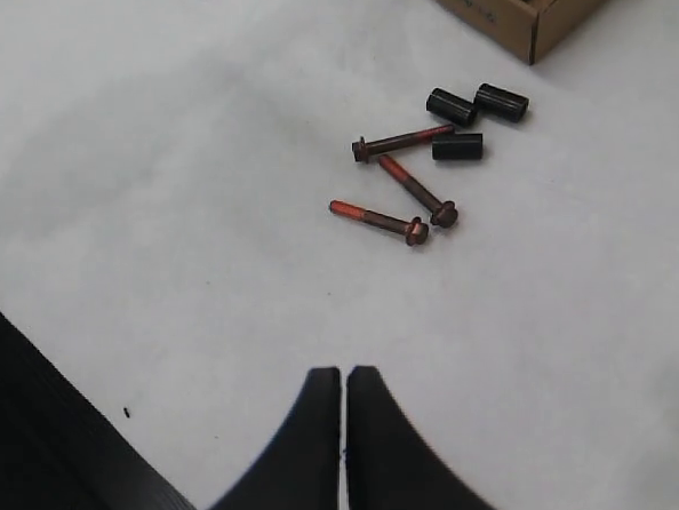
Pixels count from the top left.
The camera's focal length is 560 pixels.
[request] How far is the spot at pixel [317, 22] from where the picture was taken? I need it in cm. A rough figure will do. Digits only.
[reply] 48
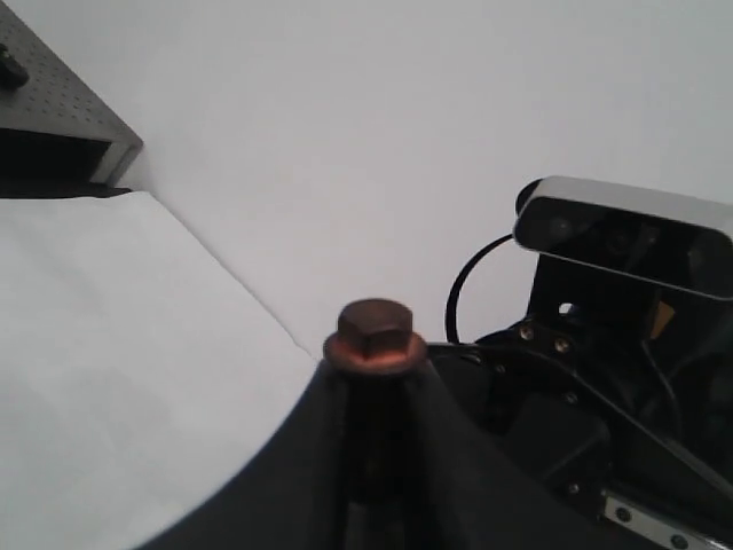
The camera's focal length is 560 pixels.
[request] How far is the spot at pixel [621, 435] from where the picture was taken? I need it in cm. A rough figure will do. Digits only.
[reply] 17
